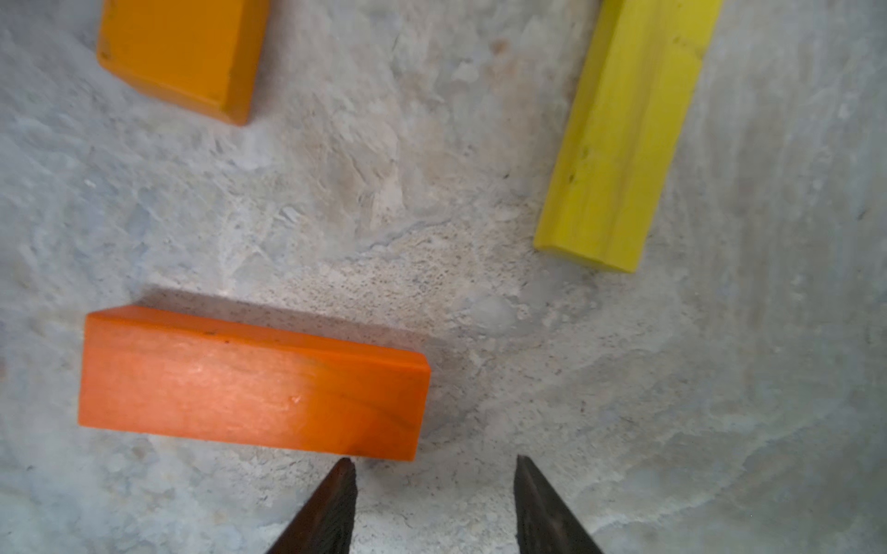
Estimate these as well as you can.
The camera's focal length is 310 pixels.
Estimate the vertical offset, in the gripper frame, from the end-effector axis to the orange block near (x=180, y=376). [cm]
up: 3.4
Measure the sideways offset of the orange block near (x=180, y=376) from the jaws. [cm]
left: 6.6
How far do you have to raise or lower the gripper, in its own frame, to point straight at the yellow block near (x=651, y=37) in cm?
up: 11.0
What's the forward offset of the yellow block near (x=651, y=37) from the fingertips along the tool axis in cm? Leave out the unit.
4.9
so is the yellow block near (x=651, y=37) left of the tool tip or what
(Y/N)
N
